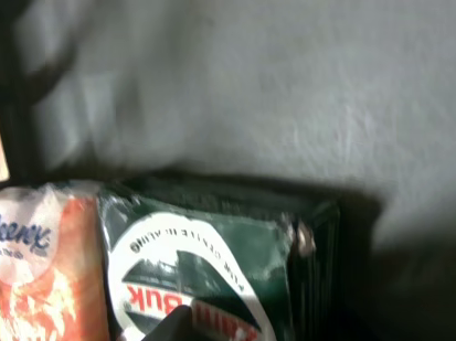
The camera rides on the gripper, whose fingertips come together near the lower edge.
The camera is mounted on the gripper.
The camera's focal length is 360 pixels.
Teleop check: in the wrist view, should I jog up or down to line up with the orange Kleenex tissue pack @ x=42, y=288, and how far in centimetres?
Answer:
Up 1.0 cm
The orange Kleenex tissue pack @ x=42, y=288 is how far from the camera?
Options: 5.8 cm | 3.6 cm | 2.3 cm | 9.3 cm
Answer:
9.3 cm
